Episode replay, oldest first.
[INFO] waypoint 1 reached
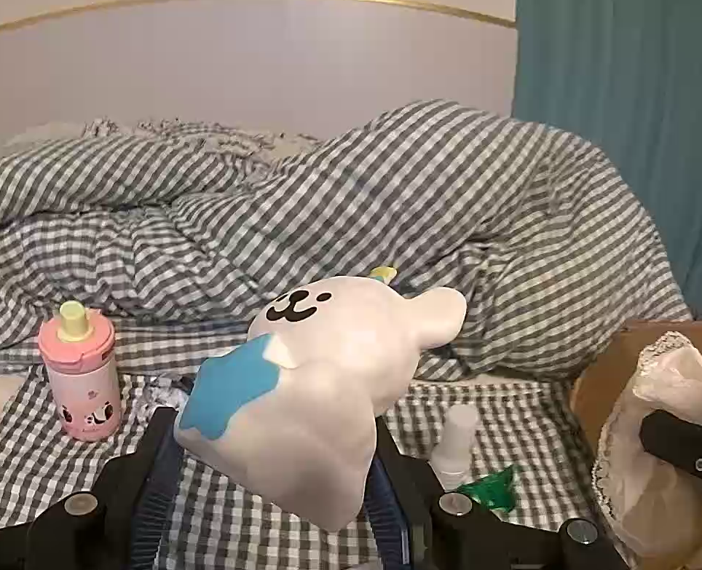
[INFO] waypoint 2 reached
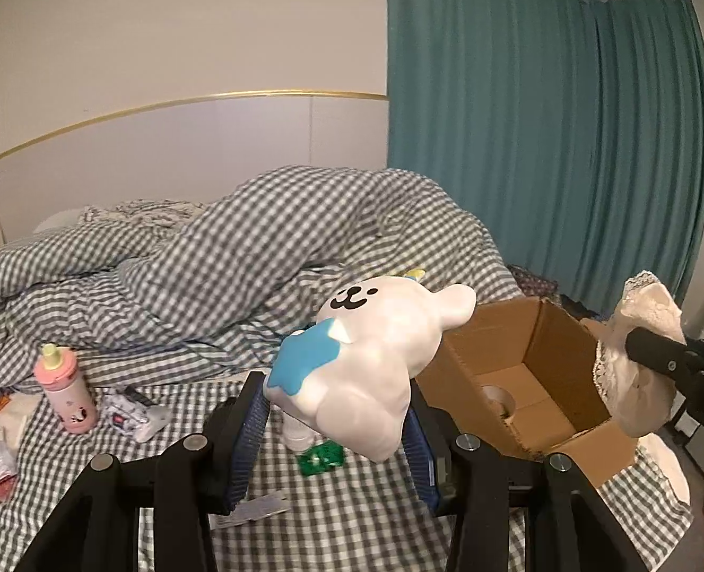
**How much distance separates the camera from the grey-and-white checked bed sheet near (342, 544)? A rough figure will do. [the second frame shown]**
0.29m or so.

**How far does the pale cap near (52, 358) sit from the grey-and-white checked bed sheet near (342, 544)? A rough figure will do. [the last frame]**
approx 0.49m

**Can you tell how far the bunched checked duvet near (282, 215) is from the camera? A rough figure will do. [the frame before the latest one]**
I'd say 0.48m.

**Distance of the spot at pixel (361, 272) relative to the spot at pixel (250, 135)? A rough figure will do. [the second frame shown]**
Just about 0.93m.

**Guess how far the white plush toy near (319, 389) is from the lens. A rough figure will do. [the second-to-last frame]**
Depth: 0.08m.

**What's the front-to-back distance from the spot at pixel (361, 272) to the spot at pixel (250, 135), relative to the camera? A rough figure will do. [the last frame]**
Roughly 0.60m farther from the camera.

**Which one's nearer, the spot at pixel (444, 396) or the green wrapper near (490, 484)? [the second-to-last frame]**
The green wrapper near (490, 484) is nearer the lens.

